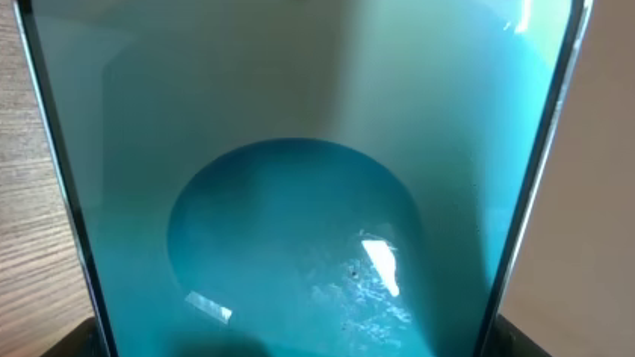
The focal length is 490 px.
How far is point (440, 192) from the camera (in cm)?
7.8
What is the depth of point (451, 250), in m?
0.08
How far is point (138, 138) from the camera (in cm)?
7.5
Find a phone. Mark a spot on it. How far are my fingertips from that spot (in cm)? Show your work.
Where the fingertips would meet: at (288, 342), depth ≈ 9.5 cm
Phone: at (300, 82), depth ≈ 7.1 cm
Ahead = object depth - fingertip depth = 7.1 - 9.5 = -2.4 cm
Right of the fingertips ≈ 0.2 cm
Down from the fingertips ≈ -4.6 cm
Straight-line distance = √(ahead² + right² + down²) = √((-2.4)² + 0.2² + (-4.6)²) = 5.2 cm
